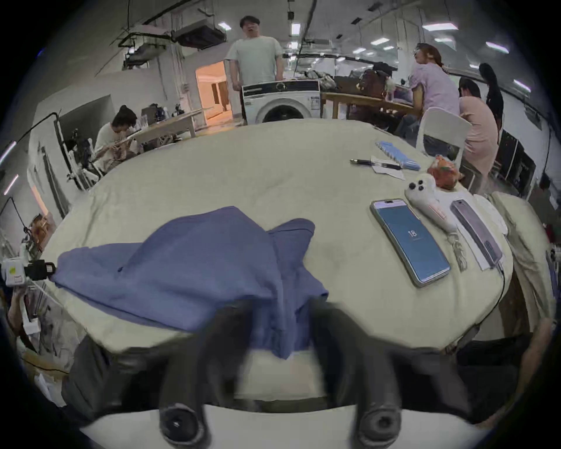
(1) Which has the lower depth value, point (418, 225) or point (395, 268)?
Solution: point (395, 268)
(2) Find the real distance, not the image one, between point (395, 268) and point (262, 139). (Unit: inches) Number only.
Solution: 22.8
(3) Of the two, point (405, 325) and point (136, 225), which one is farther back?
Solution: point (136, 225)
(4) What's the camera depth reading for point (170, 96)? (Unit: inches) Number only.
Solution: 144.0
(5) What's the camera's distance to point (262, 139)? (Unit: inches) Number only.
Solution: 22.1
